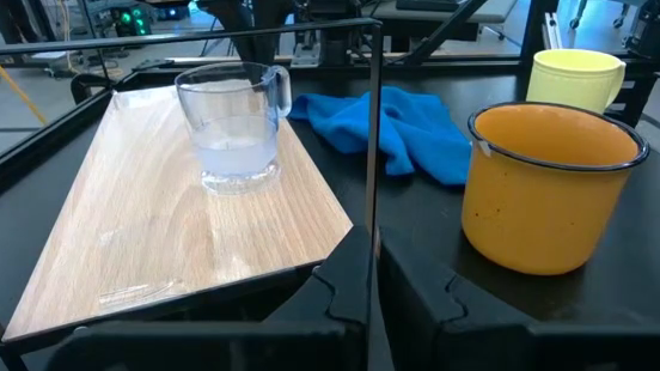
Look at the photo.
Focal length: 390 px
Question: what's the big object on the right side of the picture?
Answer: It's an orange mug with a dark rim.

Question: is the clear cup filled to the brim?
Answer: No, the clear cup is only partly filled.

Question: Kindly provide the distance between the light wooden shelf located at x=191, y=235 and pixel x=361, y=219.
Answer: Just about 14.8 centimeters.

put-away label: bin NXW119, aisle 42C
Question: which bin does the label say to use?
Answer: bin NXW119

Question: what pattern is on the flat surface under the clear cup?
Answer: It has a light wood grain pattern.

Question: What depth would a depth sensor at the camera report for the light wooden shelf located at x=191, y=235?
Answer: It's roughly 27.3 centimeters from the lens.

